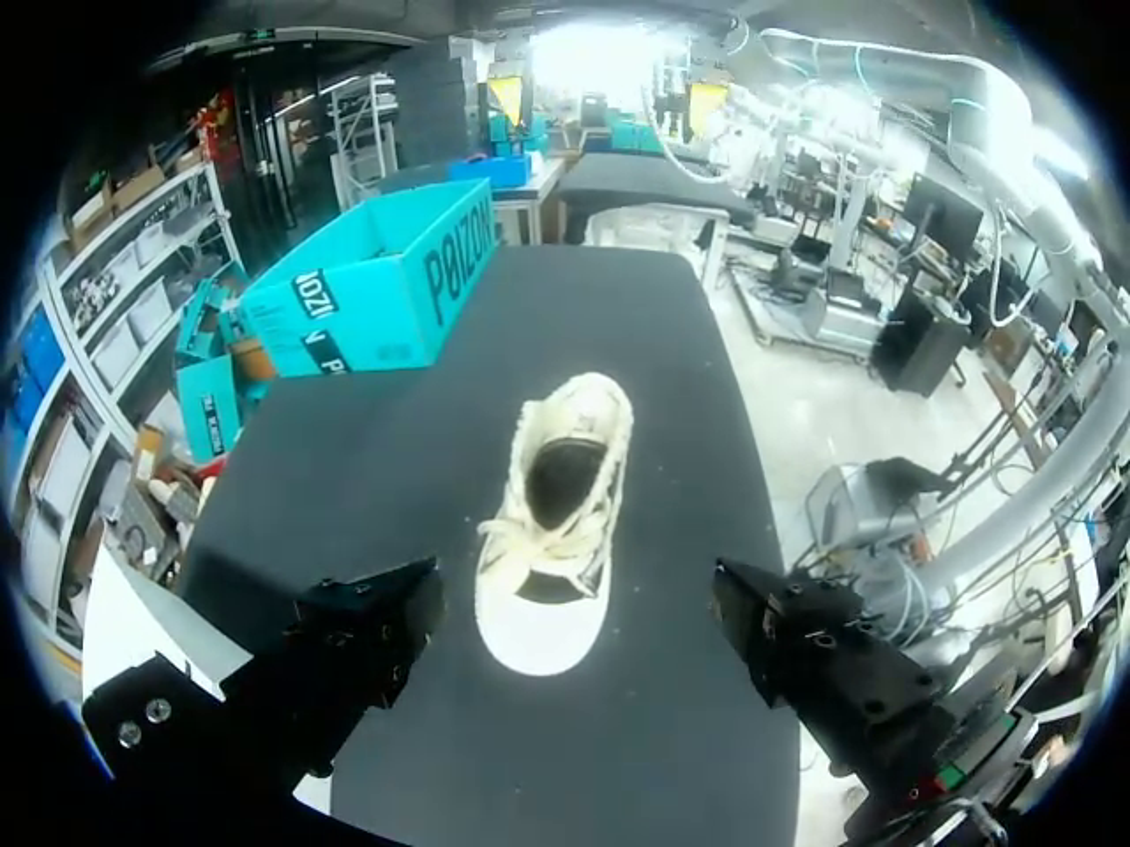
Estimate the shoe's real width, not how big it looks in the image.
around 7.7 cm
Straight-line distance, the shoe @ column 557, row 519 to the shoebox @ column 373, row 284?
around 32.0 cm
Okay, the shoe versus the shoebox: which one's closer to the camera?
the shoe
